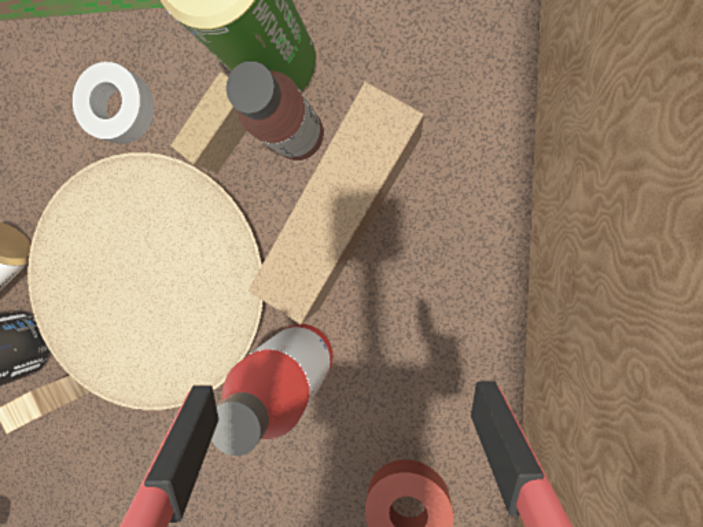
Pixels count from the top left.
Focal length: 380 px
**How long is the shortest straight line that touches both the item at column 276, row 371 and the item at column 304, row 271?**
1.5 cm

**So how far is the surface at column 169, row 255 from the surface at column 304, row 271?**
15.3 cm

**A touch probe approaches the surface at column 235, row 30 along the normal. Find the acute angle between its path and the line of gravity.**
90 degrees

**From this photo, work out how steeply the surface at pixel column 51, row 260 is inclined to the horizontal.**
23 degrees

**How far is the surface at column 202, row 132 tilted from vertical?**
89 degrees

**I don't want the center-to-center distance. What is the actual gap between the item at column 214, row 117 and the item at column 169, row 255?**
0.4 cm

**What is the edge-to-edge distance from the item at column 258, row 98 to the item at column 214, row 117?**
1.5 cm

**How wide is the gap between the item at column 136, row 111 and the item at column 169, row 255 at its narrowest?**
1.5 cm

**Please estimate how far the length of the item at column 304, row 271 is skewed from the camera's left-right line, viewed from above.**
59 degrees

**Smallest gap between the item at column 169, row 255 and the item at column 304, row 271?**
0.4 cm

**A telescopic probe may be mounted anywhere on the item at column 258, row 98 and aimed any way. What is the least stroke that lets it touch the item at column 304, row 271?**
2.4 cm

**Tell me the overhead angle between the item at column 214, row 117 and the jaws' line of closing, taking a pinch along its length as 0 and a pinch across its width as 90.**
51 degrees

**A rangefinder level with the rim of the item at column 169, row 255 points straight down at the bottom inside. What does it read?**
1.5 cm

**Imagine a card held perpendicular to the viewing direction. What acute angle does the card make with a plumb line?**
81 degrees

